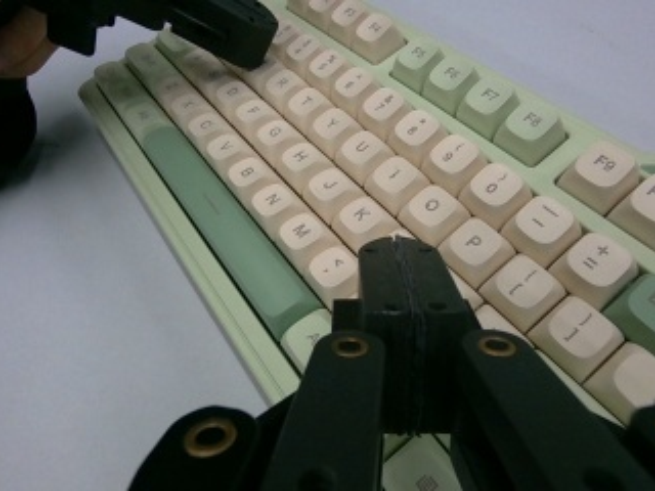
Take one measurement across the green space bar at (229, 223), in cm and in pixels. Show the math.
Physical size ≈ 1.8 cm
Endpoints: (207, 242), (245, 211)
Size in the image = √((245 - 207)² + (242 - 211)²) = 49 px
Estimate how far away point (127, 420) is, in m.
0.155
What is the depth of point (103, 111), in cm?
22.0
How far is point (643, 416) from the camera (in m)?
0.055
